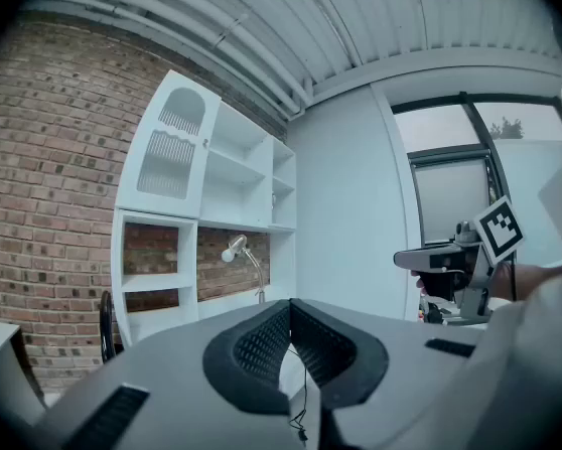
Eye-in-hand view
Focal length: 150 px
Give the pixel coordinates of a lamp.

column 237, row 250

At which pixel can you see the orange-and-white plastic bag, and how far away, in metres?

orange-and-white plastic bag not found

